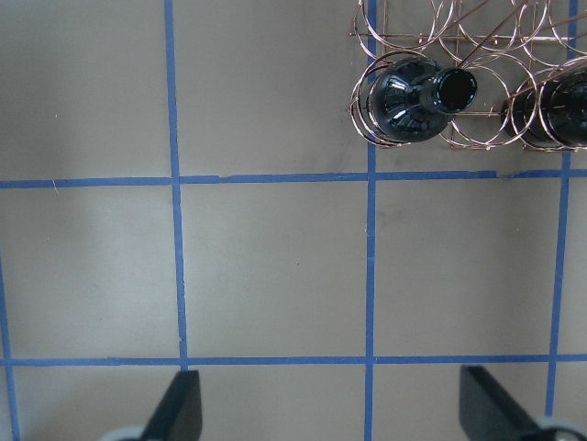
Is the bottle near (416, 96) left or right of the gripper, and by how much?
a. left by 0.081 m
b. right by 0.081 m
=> b
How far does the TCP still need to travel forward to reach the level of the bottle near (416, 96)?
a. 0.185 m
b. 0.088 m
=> a
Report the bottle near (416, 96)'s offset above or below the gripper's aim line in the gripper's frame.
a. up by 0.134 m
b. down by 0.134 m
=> a
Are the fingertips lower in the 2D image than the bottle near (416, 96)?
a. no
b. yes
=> b
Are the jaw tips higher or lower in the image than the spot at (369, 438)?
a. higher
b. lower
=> a
